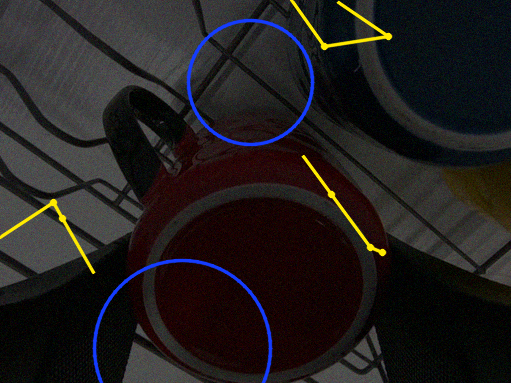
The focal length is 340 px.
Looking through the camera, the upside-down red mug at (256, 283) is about 0.104 metres away.
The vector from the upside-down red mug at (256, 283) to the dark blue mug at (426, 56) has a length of 0.077 metres.
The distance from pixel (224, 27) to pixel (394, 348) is 0.161 metres.
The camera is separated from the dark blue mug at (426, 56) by 0.083 metres.
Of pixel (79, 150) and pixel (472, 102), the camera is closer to pixel (472, 102).
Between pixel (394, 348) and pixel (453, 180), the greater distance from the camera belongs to pixel (453, 180).
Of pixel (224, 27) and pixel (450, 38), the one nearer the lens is pixel (450, 38).
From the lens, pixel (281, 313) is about 0.107 metres away.
